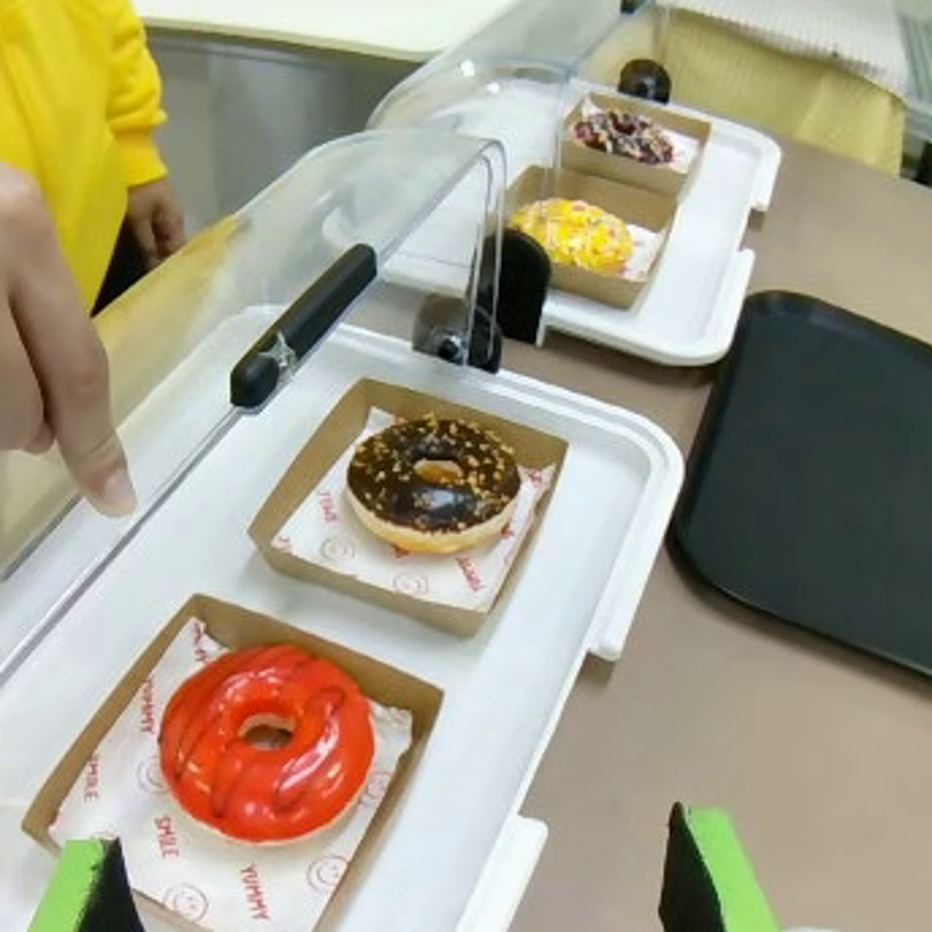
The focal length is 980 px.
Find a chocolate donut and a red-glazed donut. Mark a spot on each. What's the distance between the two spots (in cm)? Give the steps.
Chocolate donut: at (434, 483), depth ≈ 51.4 cm
Red-glazed donut: at (247, 792), depth ≈ 38.8 cm
Difference in the image plane ≈ 16.0 cm
Depth difference = 51.4 - 38.8 = 12.6 cm
Straight-line distance = √(difference in the image plane² + depth difference²) = √(16.0² + 12.6²) = 20.4 cm
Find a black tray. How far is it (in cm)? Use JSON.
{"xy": [868, 489], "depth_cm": 56.7}
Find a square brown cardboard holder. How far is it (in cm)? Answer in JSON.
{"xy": [535, 448], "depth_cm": 55.3}
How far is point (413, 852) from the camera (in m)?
0.407
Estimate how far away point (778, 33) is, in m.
1.474
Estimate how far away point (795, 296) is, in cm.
69.6
